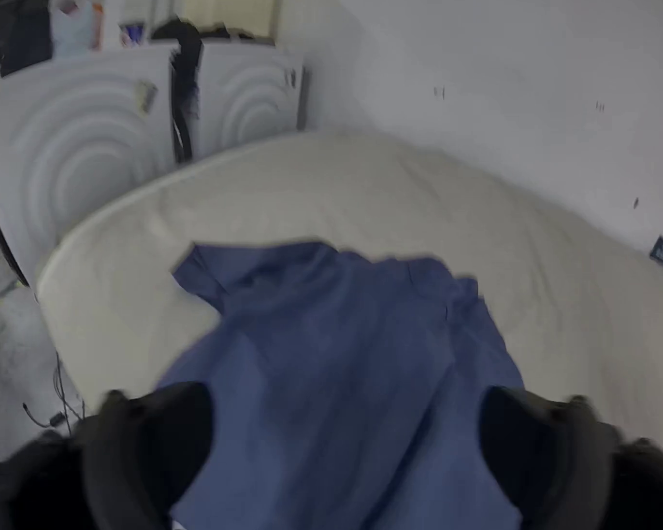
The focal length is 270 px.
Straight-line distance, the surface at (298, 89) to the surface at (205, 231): 0.99 m.
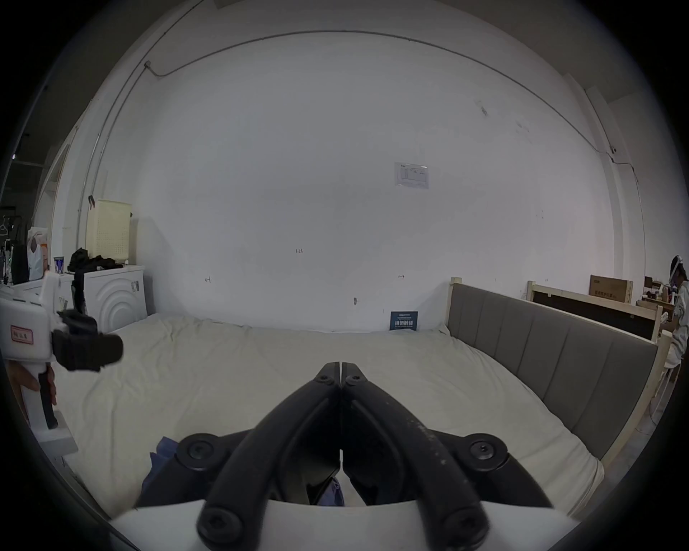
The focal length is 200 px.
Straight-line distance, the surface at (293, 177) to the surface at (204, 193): 0.65 m.
